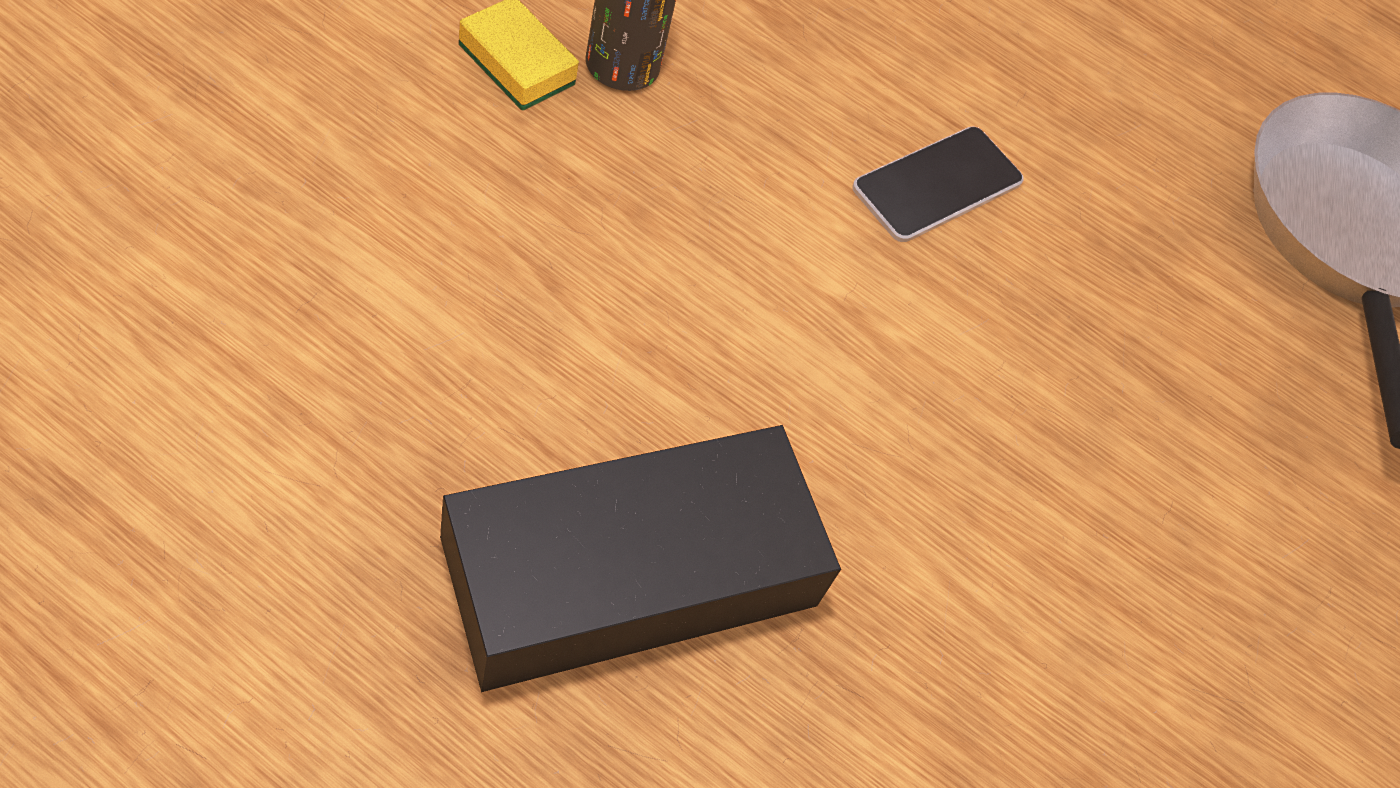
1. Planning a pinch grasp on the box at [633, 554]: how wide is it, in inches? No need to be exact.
Around 5 inches, I'd say.
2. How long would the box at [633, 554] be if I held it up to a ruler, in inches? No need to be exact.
10 inches end to end.
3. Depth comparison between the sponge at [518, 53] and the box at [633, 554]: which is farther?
The more distant is the sponge.
